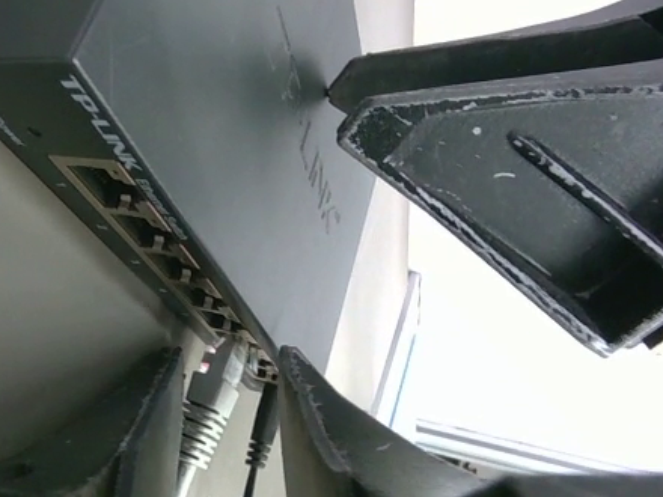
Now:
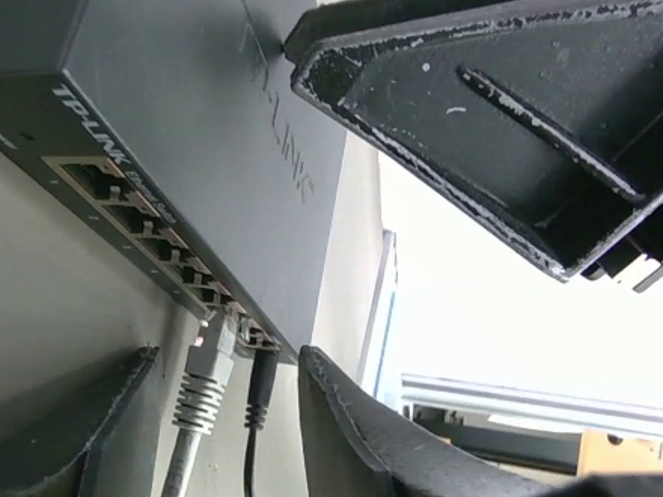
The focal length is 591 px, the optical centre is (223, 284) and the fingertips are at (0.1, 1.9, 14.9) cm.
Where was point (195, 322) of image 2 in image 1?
[201, 347]
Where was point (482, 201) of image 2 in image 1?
[525, 268]
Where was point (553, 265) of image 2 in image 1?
[595, 340]
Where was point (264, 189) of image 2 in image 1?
[287, 213]
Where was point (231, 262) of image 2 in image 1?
[243, 288]
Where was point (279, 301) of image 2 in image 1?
[292, 334]
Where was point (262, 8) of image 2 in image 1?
[300, 26]
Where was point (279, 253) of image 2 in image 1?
[298, 283]
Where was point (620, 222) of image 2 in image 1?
out of view
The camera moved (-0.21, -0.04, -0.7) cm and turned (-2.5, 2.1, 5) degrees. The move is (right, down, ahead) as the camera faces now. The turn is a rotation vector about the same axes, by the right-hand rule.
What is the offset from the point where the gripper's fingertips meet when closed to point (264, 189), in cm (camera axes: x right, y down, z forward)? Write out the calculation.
Same point in image 1: (287, 213)
Lens distortion: small
With the camera's turn undone = (287, 213) rotated by (2.5, -2.1, -5) degrees = (258, 183)
Parallax in x = 258 - 264 = -6 px, too small to triangulate
Estimated depth ≈ 14.9 cm
Right of the camera = (x - centre x) · depth / focal length = (264 - 223) · 14.9 / 591 = 1.0 cm
Down from the camera = (y - centre y) · depth / focal length = (189 - 284) · 14.9 / 591 = -2.4 cm
Offset = (right, down, depth) - fingertips = (1.0, -2.4, 14.9) - (0.1, 1.9, 14.9) = (0.9, -4.3, 0.0) cm
Between the fingers? no
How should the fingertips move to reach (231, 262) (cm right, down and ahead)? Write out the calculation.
Same point in image 1: (243, 288)
Lens distortion: small
With the camera's turn undone = (243, 288) rotated by (2.5, -2.1, -5) degrees = (221, 261)
Parallax in x = 221 - 231 = -10 px
Pixels from centre = 221 - 223 = -2 px
Depth = (focal length · move right - pixels from centre · move ahead) / parallax = (591 · (-0.21) - (-2) · (-0.7)) / (-10) = (-124.11 - 1.4) / (-10) = -125.51 / (-10) = 12.6 cm
Right of the camera = (x - centre x) · depth / focal length = (231 - 223) · 12.6 / 591 = 0.2 cm
Down from the camera = (y - centre y) · depth / focal length = (262 - 284) · 12.6 / 591 = -0.5 cm
Offset = (right, down, depth) - fingertips = (0.2, -0.5, 12.6) - (0.1, 1.9, 14.9) = (0.1, -2.4, -2.3) cm
Between the fingers? no
